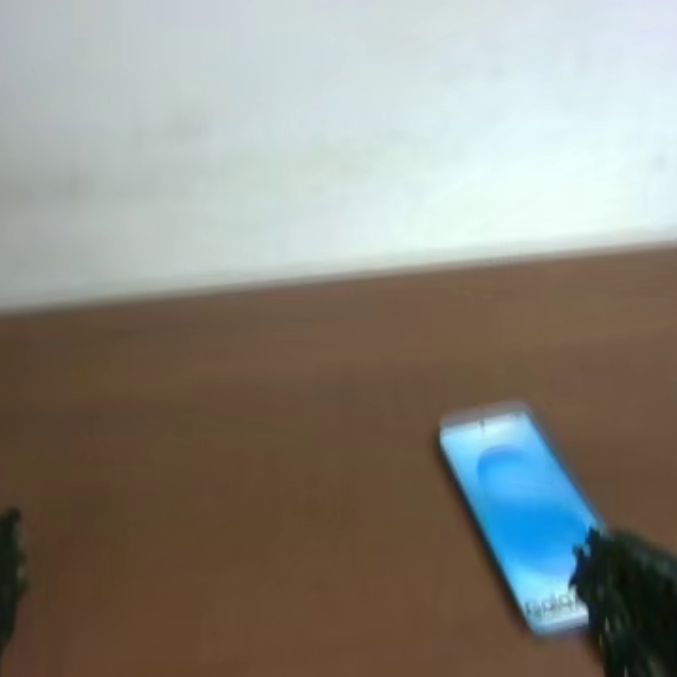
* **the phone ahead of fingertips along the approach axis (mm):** 248
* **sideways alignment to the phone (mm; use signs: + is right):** 147
